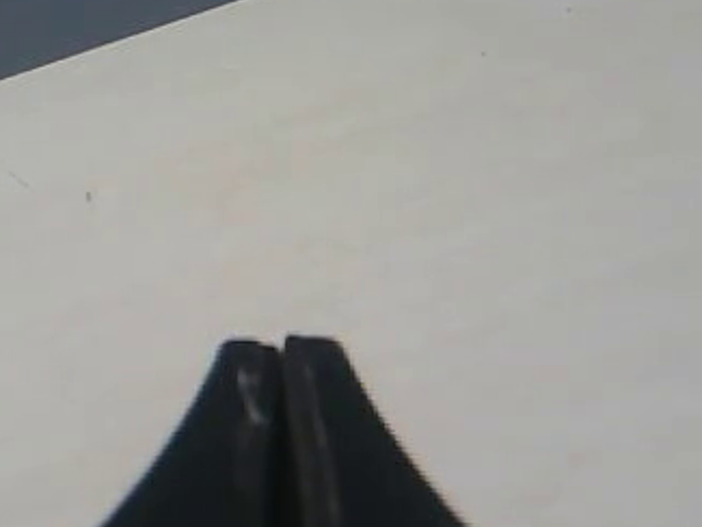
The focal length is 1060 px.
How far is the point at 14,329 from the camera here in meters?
0.440

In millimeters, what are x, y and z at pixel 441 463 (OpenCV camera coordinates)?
(28, 61, 342)

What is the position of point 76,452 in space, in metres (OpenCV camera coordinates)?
(-0.097, 0.066, 0.382)

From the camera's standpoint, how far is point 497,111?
0.474m

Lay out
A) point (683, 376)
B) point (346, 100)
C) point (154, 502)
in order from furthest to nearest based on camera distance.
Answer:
1. point (346, 100)
2. point (683, 376)
3. point (154, 502)

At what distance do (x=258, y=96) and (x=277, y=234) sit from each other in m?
0.111

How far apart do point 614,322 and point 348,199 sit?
0.131 meters

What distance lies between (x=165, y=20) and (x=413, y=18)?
1.561 feet

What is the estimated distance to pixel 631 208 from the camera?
0.407 m

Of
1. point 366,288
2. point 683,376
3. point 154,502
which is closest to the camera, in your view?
point 154,502

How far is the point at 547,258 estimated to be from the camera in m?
0.398

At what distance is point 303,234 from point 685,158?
0.154 m

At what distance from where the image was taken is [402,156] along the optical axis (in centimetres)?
46.5

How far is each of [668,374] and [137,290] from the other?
21.0 centimetres

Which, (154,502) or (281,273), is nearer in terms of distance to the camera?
(154,502)

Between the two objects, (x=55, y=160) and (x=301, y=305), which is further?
(x=55, y=160)

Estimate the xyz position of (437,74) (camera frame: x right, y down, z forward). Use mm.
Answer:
(42, -91, 508)

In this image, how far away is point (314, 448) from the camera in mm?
94

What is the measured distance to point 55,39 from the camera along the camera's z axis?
3.146 ft

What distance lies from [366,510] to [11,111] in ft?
1.771

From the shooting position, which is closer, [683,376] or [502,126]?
[683,376]

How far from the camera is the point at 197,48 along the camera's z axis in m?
0.585

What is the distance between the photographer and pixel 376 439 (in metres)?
0.096
